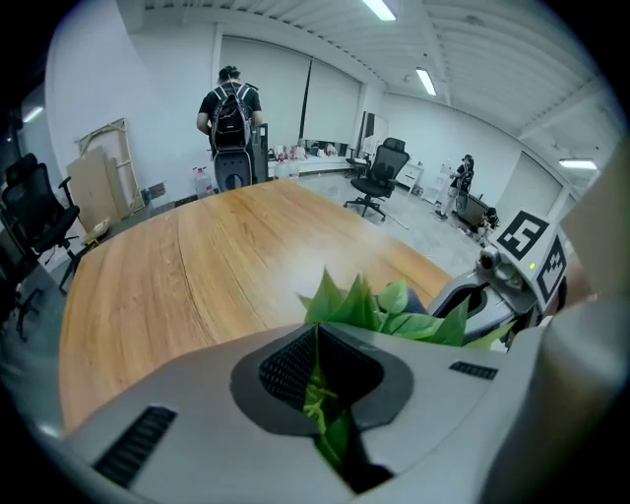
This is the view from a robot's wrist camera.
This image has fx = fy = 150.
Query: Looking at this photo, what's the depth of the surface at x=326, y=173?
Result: Approximately 3.92 metres.
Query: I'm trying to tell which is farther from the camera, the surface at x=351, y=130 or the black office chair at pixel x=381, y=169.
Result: The surface at x=351, y=130.
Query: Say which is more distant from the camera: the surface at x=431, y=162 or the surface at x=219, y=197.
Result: The surface at x=431, y=162.
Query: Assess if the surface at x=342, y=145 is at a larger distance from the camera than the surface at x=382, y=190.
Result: Yep.
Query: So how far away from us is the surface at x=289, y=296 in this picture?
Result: Approximately 0.27 metres.
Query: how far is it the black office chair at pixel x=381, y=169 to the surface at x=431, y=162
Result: Approximately 2.96 metres.
